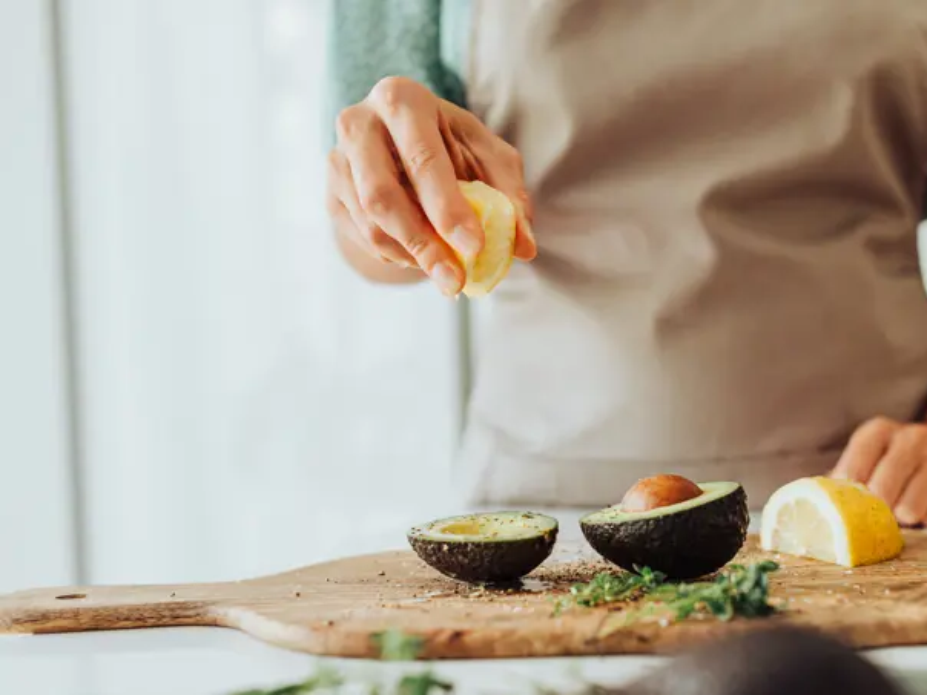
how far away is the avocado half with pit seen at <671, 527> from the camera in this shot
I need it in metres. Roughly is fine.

~0.95 m

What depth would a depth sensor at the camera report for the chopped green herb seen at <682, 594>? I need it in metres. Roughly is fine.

~0.91 m

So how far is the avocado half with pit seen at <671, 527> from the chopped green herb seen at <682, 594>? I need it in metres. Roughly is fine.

~0.06 m

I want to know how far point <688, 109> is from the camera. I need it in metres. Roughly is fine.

~1.25 m

